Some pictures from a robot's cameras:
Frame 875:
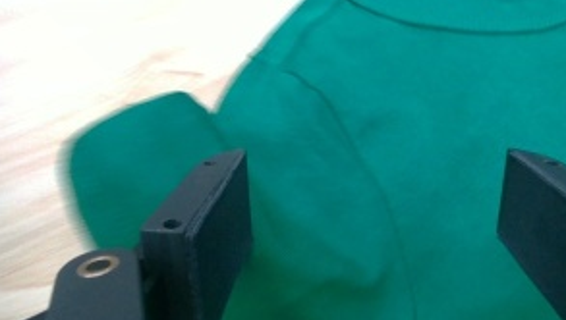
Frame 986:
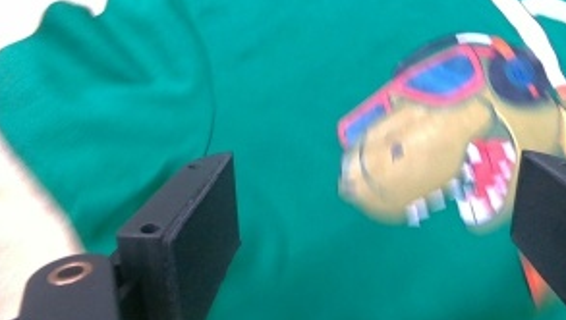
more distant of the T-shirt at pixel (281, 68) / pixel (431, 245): the T-shirt at pixel (281, 68)
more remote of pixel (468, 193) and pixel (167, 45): pixel (167, 45)
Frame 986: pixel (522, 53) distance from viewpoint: 18.0 centimeters
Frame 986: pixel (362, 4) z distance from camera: 21.1 centimeters
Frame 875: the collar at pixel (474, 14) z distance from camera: 17.5 centimeters
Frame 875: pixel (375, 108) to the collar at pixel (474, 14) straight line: 6.9 centimeters
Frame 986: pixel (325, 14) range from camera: 21.0 centimeters
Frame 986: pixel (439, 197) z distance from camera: 15.0 centimeters
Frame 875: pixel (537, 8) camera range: 17.3 centimeters
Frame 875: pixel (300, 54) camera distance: 17.6 centimeters
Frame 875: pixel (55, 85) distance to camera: 18.3 centimeters
